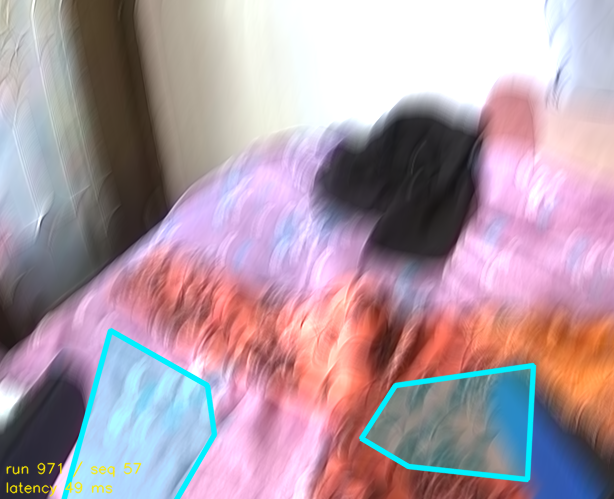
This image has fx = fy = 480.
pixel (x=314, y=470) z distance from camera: 38.4 cm.
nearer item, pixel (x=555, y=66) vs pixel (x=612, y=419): Pixel (x=612, y=419).
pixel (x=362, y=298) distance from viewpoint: 52.0 cm.
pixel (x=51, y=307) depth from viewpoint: 96.6 cm.
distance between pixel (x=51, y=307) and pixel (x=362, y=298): 78.5 cm.
